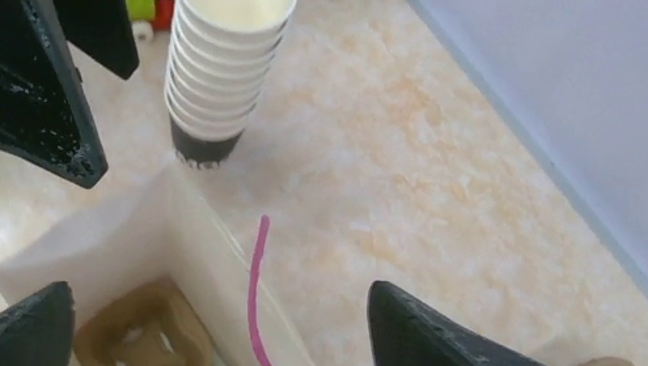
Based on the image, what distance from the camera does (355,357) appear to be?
568 millimetres

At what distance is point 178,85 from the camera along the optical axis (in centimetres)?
46.5

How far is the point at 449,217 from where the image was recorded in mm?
669

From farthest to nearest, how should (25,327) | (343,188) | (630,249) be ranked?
(630,249)
(343,188)
(25,327)

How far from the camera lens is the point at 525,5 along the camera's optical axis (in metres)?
0.696

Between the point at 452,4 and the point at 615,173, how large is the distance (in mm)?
285

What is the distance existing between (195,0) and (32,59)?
0.256 metres

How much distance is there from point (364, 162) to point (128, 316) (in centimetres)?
31.8

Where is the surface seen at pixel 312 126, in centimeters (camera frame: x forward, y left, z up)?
(66.9, 1.6, 6.5)

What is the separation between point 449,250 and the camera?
651mm

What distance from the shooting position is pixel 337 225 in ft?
2.046

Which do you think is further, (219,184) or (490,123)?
(490,123)

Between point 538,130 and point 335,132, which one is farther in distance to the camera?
point 538,130

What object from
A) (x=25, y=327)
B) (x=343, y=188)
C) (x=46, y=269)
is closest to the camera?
(x=25, y=327)

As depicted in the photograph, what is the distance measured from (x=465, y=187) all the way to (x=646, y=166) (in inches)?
7.25

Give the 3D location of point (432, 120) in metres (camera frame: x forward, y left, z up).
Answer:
(0.722, -0.128, 0.074)

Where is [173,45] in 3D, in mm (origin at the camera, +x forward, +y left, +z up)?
(444, 120, 110)

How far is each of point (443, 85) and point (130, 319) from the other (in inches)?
18.90

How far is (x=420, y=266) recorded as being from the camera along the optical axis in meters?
0.633

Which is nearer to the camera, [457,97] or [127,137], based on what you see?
[127,137]

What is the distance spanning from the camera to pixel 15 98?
164 millimetres

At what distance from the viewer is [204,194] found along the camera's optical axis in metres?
0.594

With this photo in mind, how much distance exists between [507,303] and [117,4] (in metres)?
0.536
